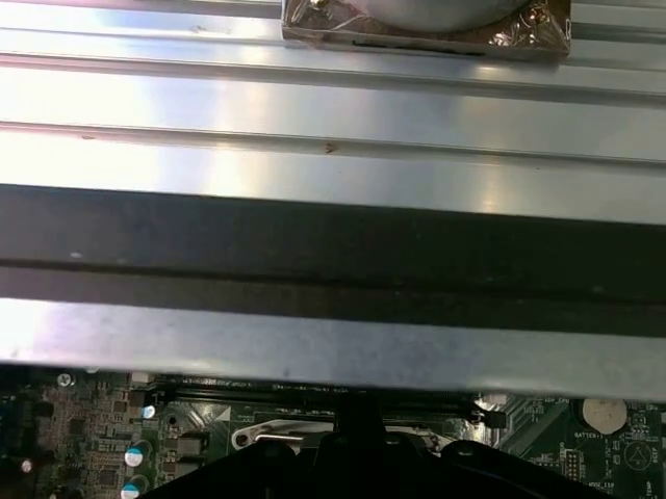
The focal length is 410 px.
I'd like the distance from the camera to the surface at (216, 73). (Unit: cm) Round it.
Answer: I'd estimate 23 cm.
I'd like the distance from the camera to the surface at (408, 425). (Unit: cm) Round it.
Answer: I'd estimate 18 cm.
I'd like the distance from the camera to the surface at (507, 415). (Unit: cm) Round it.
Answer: I'd estimate 18 cm.
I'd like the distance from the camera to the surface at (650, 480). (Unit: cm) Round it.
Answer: I'd estimate 18 cm.
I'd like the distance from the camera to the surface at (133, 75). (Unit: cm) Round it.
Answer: I'd estimate 23 cm.
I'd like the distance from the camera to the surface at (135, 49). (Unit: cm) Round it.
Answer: I'd estimate 23 cm.
